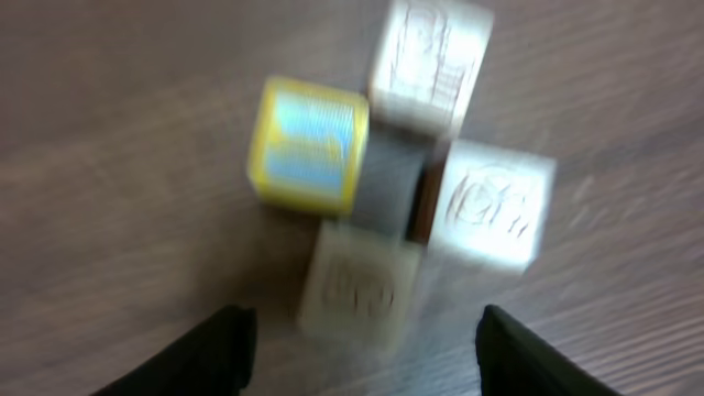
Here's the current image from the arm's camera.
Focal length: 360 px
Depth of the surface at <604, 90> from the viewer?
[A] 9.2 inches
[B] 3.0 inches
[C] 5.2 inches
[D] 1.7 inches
[C] 5.2 inches
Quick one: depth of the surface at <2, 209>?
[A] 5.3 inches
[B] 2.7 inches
[A] 5.3 inches
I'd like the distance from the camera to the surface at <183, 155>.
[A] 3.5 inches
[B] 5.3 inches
[B] 5.3 inches
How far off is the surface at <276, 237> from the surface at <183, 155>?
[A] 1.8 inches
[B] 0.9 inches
[A] 1.8 inches
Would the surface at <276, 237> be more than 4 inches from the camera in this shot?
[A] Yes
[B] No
[A] Yes
